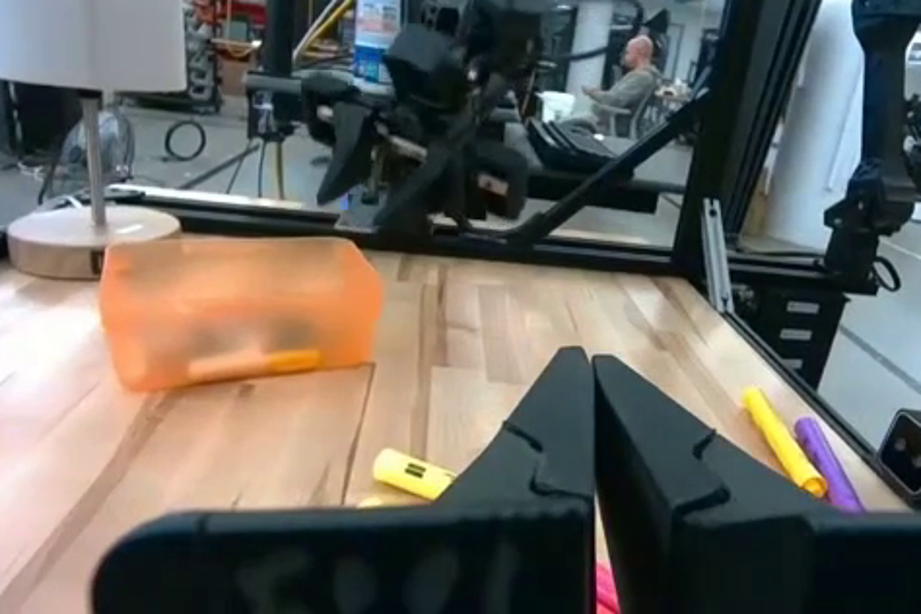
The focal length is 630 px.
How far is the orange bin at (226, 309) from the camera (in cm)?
44.5
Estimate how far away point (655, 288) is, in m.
0.74
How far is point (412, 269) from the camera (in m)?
0.68
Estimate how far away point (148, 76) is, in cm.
52.2
